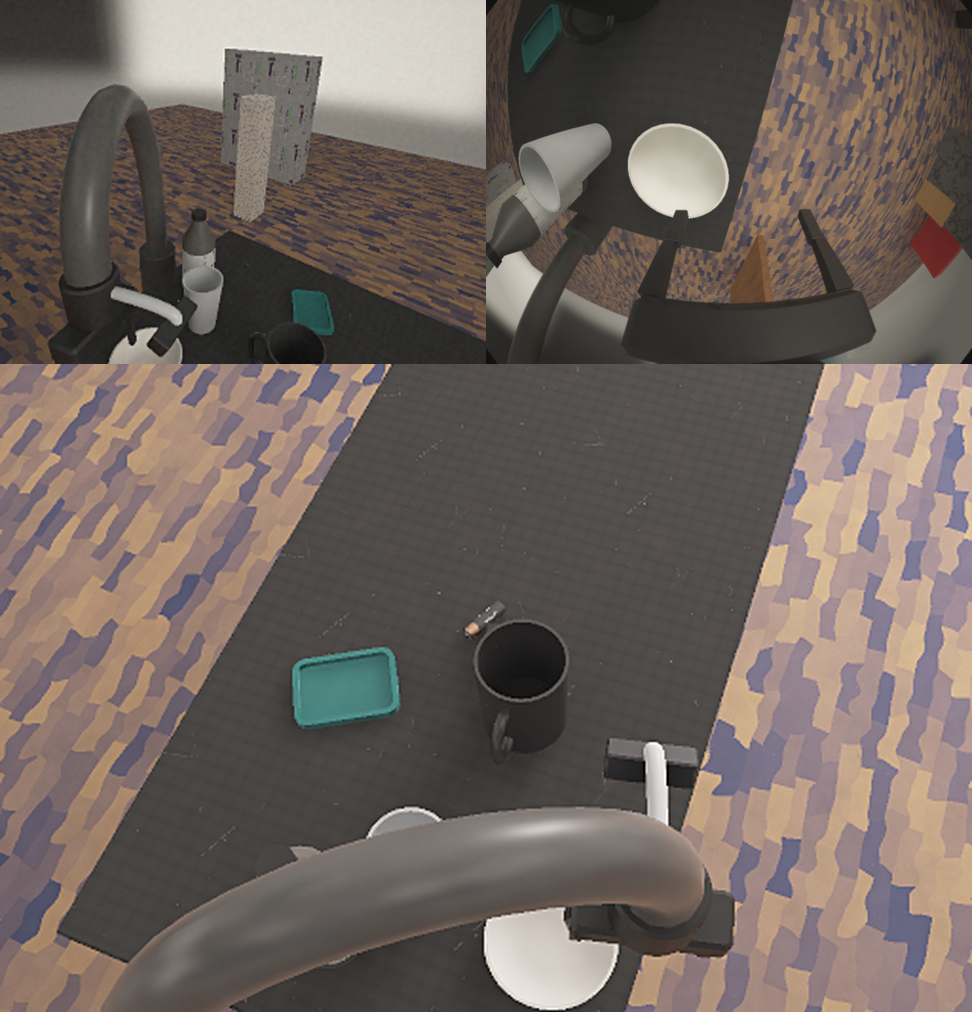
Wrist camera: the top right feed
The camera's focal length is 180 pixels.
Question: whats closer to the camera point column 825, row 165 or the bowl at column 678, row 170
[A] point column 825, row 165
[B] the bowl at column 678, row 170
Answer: B

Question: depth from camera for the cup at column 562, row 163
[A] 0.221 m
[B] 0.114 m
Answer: B

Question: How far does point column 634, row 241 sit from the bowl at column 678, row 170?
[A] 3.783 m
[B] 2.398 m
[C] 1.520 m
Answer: C

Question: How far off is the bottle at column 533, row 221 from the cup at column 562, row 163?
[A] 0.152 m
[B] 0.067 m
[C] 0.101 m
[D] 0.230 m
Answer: C

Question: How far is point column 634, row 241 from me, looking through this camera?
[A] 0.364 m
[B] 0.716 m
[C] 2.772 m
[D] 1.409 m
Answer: D

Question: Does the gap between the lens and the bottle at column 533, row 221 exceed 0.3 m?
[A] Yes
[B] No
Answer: B

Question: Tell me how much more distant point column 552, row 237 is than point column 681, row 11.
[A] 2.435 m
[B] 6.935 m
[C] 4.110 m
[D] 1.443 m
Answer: D

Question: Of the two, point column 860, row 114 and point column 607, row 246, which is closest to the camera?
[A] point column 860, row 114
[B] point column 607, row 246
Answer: A

